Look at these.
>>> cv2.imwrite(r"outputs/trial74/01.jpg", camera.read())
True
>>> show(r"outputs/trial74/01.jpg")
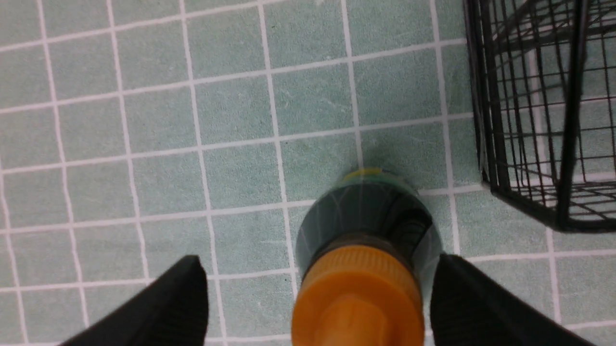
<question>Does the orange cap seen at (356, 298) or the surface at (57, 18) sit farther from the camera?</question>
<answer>The surface at (57, 18)</answer>
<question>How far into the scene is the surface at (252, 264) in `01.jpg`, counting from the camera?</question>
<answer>Around 264 mm</answer>
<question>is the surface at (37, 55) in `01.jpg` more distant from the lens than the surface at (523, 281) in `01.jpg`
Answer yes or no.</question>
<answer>Yes</answer>
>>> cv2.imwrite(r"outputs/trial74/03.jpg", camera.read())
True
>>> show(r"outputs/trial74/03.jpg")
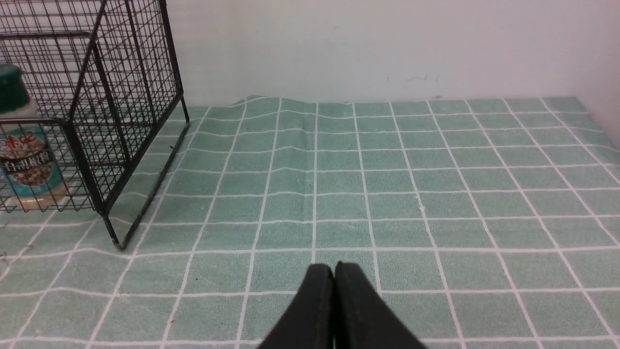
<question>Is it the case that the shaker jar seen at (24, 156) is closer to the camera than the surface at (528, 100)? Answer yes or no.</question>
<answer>Yes</answer>
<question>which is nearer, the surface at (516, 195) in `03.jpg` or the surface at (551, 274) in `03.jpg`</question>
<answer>The surface at (551, 274) in `03.jpg`</answer>
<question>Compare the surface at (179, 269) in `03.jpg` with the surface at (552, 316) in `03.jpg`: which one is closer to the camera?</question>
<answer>The surface at (552, 316) in `03.jpg`</answer>
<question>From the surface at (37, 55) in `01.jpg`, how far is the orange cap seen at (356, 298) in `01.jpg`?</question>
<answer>Around 286 mm</answer>
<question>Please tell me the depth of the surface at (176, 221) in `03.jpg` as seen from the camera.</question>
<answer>Around 396 mm</answer>
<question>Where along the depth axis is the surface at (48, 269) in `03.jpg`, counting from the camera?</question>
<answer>Around 352 mm</answer>
